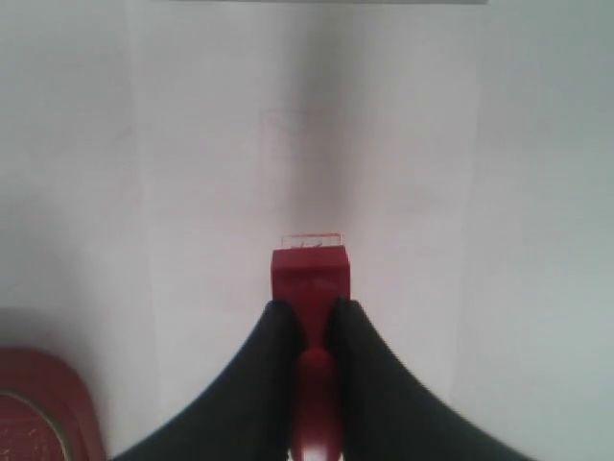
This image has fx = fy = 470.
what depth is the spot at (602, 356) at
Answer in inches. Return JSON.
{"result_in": 6.7}
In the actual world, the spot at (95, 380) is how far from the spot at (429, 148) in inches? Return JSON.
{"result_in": 5.6}
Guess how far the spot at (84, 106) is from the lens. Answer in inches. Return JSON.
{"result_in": 5.8}
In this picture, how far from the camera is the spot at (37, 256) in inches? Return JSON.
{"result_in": 6.3}
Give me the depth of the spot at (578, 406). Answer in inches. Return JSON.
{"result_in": 6.9}
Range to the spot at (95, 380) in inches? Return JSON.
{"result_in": 6.7}
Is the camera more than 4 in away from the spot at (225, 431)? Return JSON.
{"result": false}
